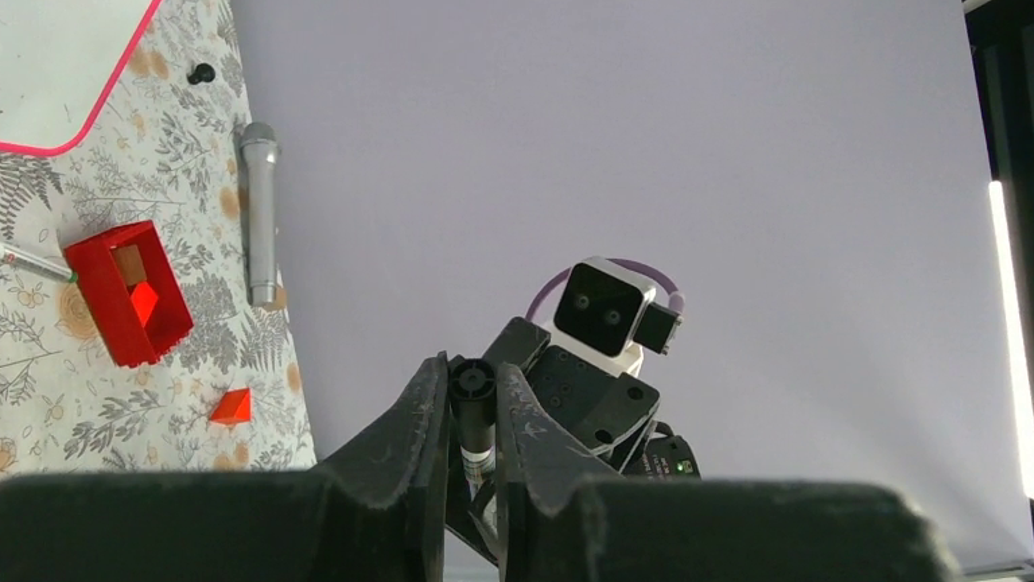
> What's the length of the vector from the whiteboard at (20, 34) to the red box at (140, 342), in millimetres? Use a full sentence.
The distance from the whiteboard at (20, 34) to the red box at (140, 342) is 215 mm.
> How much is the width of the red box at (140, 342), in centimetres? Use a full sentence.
Side to side, the width of the red box at (140, 342) is about 7 cm.
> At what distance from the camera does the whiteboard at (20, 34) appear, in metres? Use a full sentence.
Seen from the camera, the whiteboard at (20, 34) lies at a depth of 0.31 m.
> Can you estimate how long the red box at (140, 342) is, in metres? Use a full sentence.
Taking its longest dimension, the red box at (140, 342) measures about 0.10 m.
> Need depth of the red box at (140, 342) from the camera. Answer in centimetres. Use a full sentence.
The distance between the lens and the red box at (140, 342) is 43 cm.
